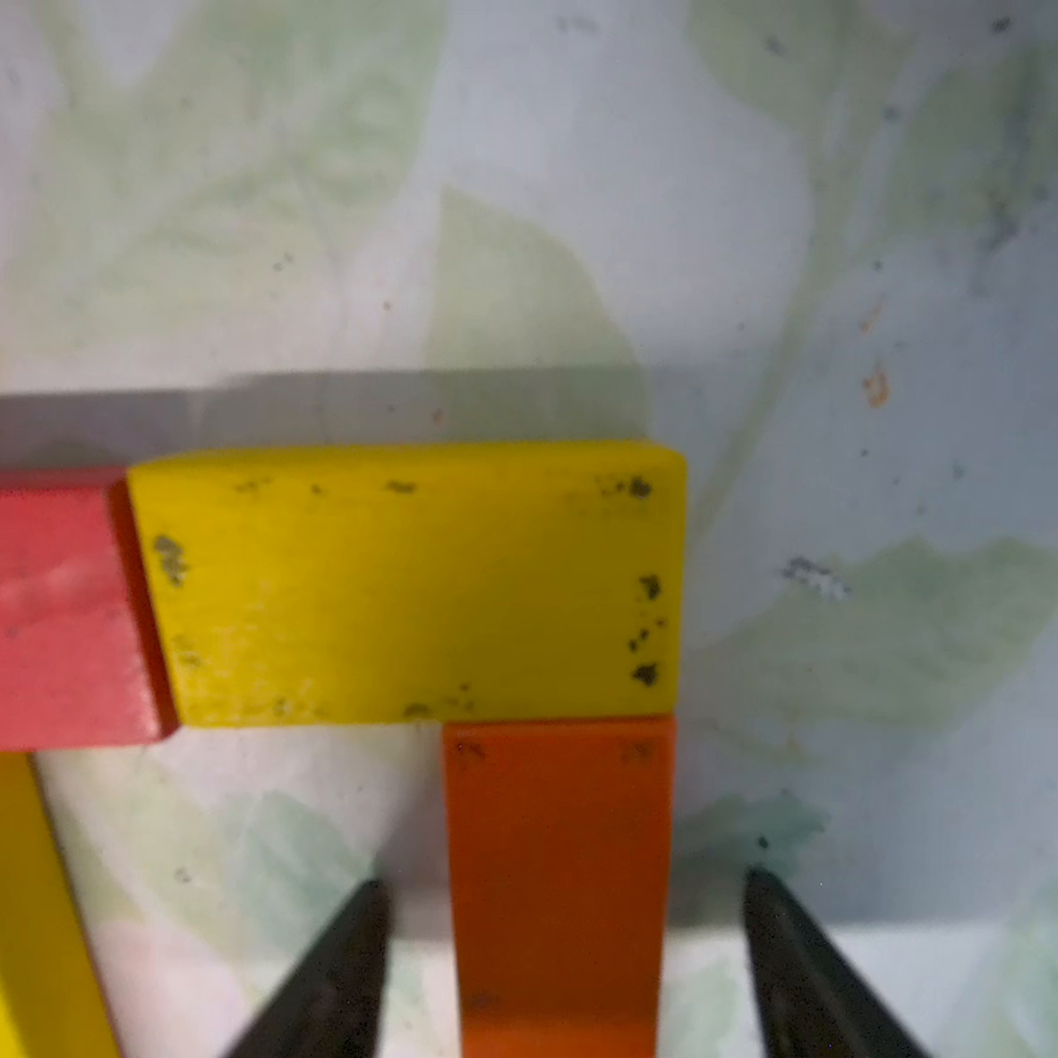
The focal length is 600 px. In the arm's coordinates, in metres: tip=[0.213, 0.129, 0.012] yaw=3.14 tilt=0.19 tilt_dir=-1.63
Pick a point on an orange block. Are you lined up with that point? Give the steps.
Orange block: at (558, 930)
Spot straight below the gripper: (574, 895)
Error right in the picture ≈ -0.003 m
Error up in the picture ≈ 0.007 m (measured parallel to the ground, though from here the point appears below the landing spot)
Picture right, in the arm's axes = (cos(yaw), sin(yaw)) = (cos(3.14), sin(3.14)) = (-1.000, 0.002)
Picture up, in the arm's axes = (-sin(yaw), cos(yaw)) = (-0.002, -1.000)
Move = error right · picture right + error up · picture up = -0.003 · (-1.000, 0.002) + 0.007 · (-0.002, -1.000) = (0.003, -0.007) m
Goal = tip + move = (0.213, 0.129) + (0.003, -0.007) = (0.216, 0.122) m
Distance to move = √(0.003² + (-0.007)²) = 0.008 m
Lined up (within 0.02 m)? 0.008 < 0.02, so yes
